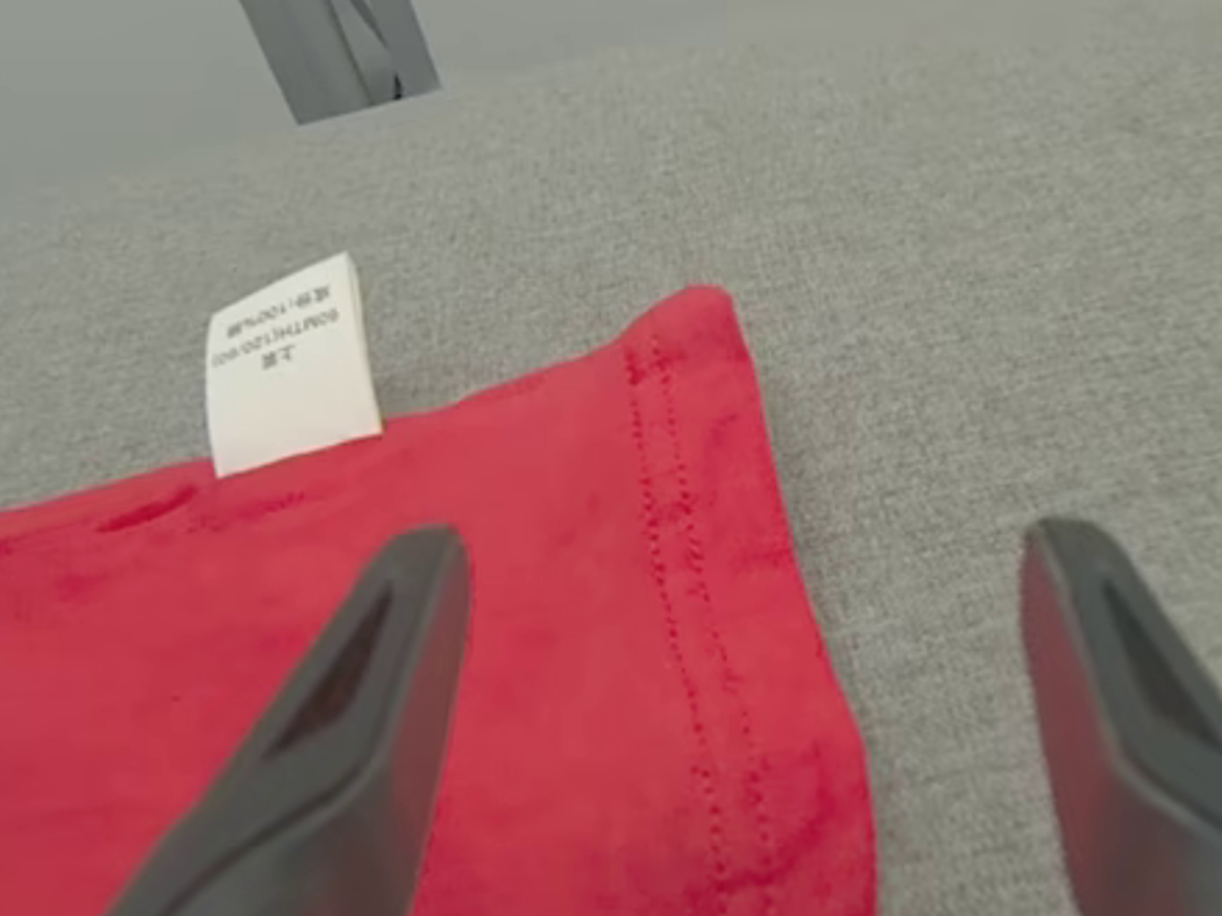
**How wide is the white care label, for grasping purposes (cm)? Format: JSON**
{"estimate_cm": 2.5}

